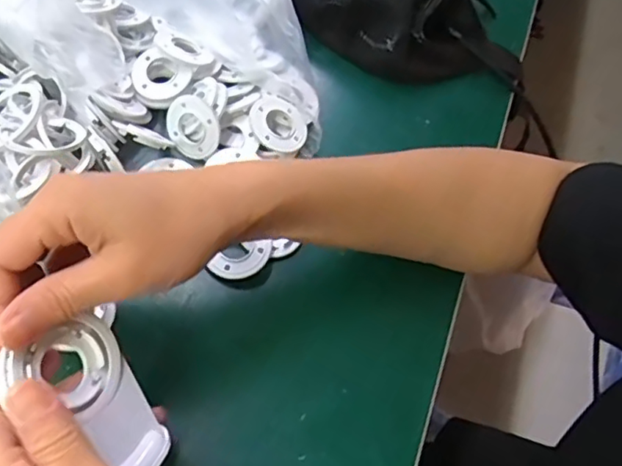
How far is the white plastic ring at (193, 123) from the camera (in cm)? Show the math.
Edges: (193, 95), (193, 159)
Actual size ≈ 4.5 cm
Size in the image = 159 − 95 = 64 px
Focal length ≈ 580 px
Depth = focal length × actual size ÷ size in the image = 580 × 4.5 ÷ 64 = 40.8 cm
